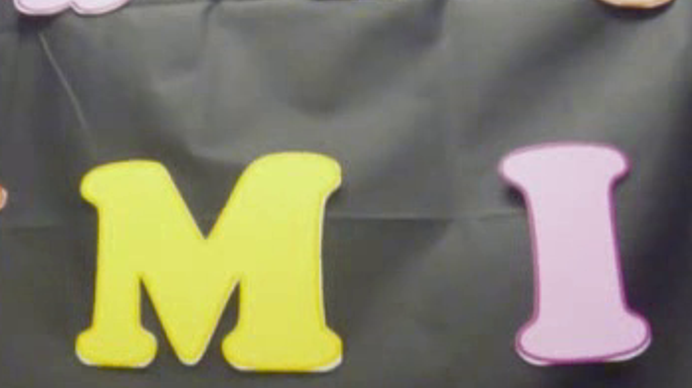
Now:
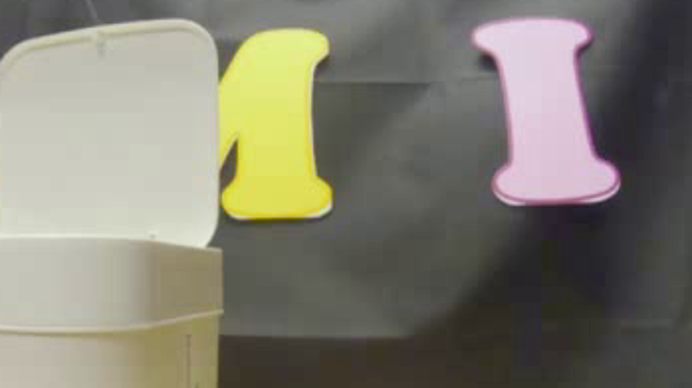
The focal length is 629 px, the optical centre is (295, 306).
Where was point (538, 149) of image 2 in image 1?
[566, 301]
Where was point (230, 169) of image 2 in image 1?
[233, 314]
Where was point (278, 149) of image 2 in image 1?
[285, 294]
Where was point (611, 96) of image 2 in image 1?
[645, 235]
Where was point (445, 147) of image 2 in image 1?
[465, 295]
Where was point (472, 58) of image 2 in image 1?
[498, 190]
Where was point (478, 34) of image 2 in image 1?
[506, 163]
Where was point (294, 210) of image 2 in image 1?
[301, 363]
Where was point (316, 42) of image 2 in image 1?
[327, 169]
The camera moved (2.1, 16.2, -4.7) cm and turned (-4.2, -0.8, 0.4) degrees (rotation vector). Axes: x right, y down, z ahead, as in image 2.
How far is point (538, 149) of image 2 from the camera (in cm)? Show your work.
Match in image 1: (566, 301)
Lens distortion: too large to triangulate
Depth ≈ 73.3 cm
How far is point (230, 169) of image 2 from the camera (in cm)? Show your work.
Match in image 1: (233, 314)
Lens distortion: too large to triangulate
Depth ≈ 83.5 cm
